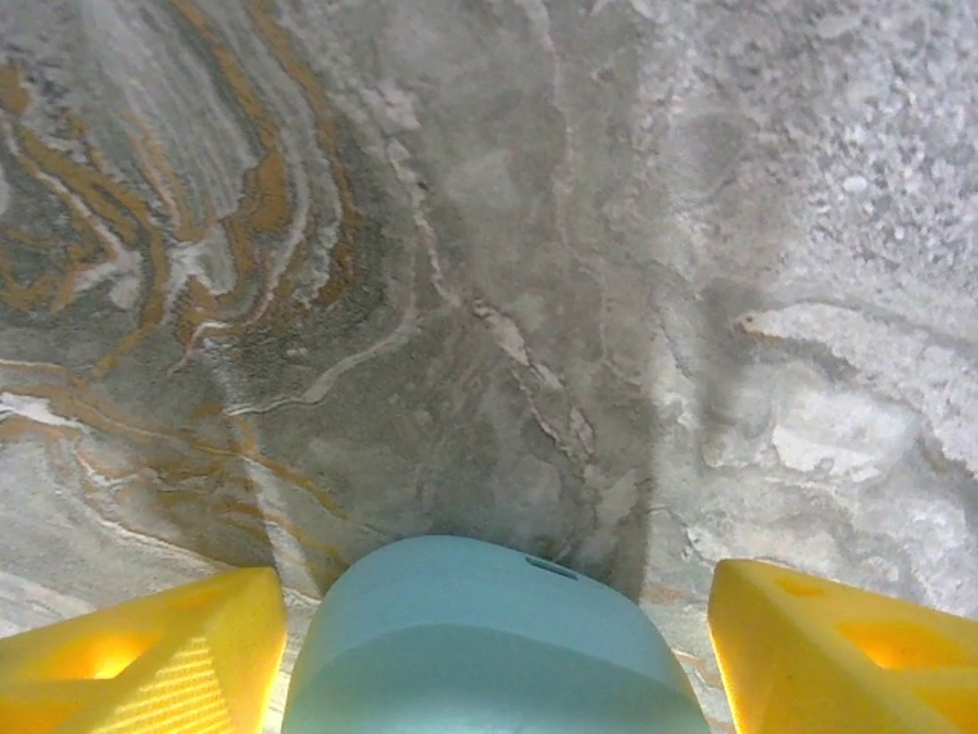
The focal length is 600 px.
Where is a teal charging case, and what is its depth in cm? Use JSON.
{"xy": [446, 635], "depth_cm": 7.1}
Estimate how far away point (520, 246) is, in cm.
8.1
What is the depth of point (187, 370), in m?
0.082
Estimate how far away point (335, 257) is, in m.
0.079
